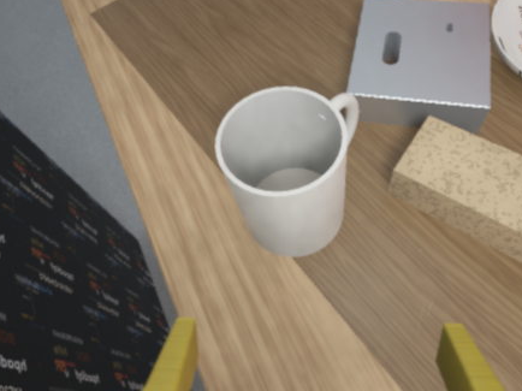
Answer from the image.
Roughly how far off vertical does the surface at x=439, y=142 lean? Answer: ~90 degrees.
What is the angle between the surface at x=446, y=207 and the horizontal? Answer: ~90 degrees.
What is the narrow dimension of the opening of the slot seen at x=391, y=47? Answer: ~15 millimetres.
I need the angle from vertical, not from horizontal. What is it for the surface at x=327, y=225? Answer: ~0 degrees.
